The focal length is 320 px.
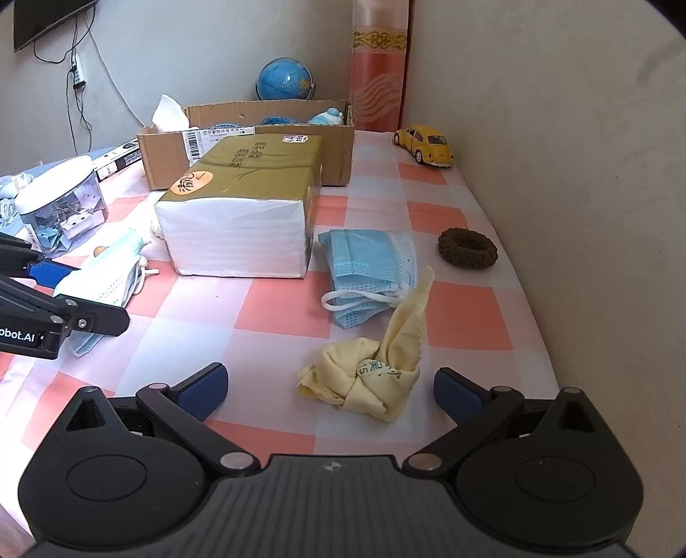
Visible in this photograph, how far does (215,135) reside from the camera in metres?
0.265

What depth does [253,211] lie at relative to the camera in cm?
17.3

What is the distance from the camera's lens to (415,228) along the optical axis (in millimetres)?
257

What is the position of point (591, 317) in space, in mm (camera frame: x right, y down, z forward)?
(148, 14, 138)

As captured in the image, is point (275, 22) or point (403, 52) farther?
point (275, 22)

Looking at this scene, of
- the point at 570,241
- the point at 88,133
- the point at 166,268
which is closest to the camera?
the point at 570,241

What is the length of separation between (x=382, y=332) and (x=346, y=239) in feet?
0.197

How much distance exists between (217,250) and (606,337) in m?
0.236

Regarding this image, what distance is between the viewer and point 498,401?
77 millimetres

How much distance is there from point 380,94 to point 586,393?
2.824 ft

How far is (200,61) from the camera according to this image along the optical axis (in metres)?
0.986

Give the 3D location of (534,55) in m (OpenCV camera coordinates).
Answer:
(0.168, -0.198, 0.169)

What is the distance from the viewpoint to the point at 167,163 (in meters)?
0.282

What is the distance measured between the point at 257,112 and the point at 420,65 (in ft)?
1.459

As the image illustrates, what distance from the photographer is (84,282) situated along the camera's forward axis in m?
0.157

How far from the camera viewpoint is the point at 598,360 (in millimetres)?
127

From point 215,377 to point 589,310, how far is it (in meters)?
0.199

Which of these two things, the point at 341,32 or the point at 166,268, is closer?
the point at 166,268

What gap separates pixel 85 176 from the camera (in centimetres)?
22.4

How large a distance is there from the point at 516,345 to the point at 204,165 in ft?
0.790

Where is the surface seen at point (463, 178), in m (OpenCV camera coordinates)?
(0.162, -0.141, 0.355)

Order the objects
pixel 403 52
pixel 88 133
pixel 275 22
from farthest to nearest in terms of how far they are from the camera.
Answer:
pixel 88 133 > pixel 275 22 > pixel 403 52

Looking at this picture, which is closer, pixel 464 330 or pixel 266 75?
pixel 464 330
